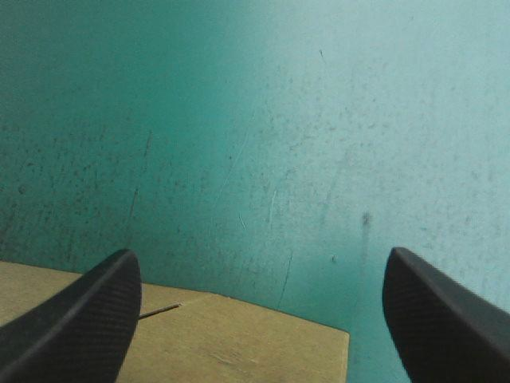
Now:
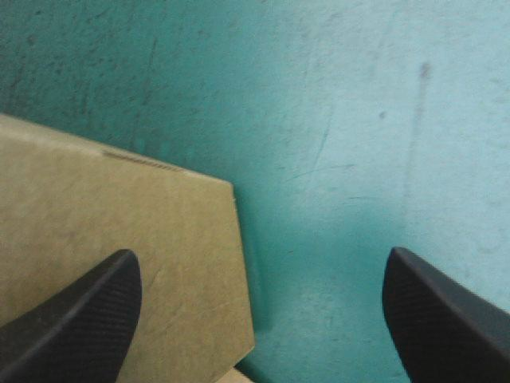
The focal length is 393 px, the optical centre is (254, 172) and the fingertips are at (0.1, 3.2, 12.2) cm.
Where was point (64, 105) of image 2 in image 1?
[50, 251]
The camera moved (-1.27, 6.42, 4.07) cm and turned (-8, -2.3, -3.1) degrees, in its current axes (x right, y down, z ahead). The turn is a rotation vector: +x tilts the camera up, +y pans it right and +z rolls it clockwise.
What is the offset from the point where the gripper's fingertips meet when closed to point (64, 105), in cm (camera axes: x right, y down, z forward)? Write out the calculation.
In image 1: (50, 251)
Lens distortion: small
Corrected for the turn = (50, 251) rotated by (8, 2.3, 3.1) degrees = (70, 184)
Shift in y = 184 − 105 = 79 px
Pixels from centre = 184 − 172 = 12 px
Depth = (focal length × move down − pixels from centre × move ahead) ÷ shift = (393 × 6.42 − 12 × 4.07) ÷ 79 = (2523.06 − 48.84) ÷ 79 = 2474.22 ÷ 79 = 31.3 cm
Right of the camera = (x − centre x) × depth ÷ focal length = (64 − 254) × 31.3 ÷ 393 = -15.1 cm
Down from the camera = (y − centre y) × depth ÷ focal length = (105 − 172) × 31.3 ÷ 393 = -5.3 cm
Offset = (right, down, depth) − fingertips = (-15.1, -5.3, 31.3) − (0.1, 3.2, 12.2) = (-15.2, -8.5, 19.1) cm
Between the fingers? no
